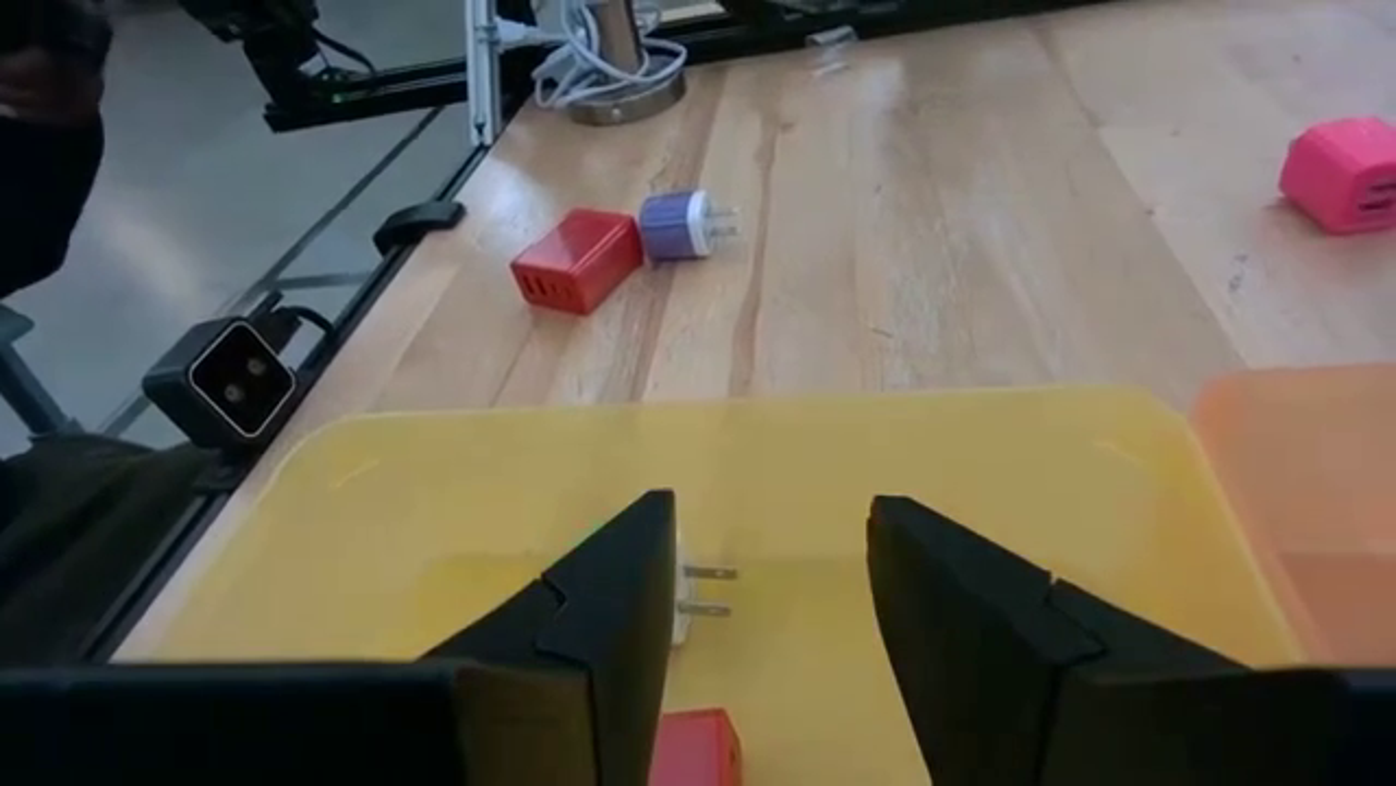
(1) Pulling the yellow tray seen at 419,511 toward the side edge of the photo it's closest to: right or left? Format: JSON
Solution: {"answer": "left"}
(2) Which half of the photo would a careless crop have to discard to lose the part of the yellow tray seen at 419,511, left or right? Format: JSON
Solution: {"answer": "left"}
